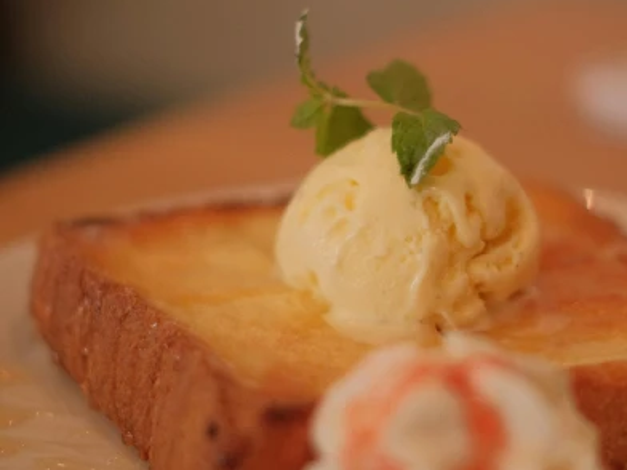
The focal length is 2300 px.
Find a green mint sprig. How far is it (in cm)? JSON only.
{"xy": [354, 123], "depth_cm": 46.7}
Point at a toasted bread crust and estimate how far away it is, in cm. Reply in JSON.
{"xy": [263, 424], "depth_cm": 38.3}
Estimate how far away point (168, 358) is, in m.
0.418
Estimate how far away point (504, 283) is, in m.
0.442
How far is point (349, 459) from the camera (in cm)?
35.7
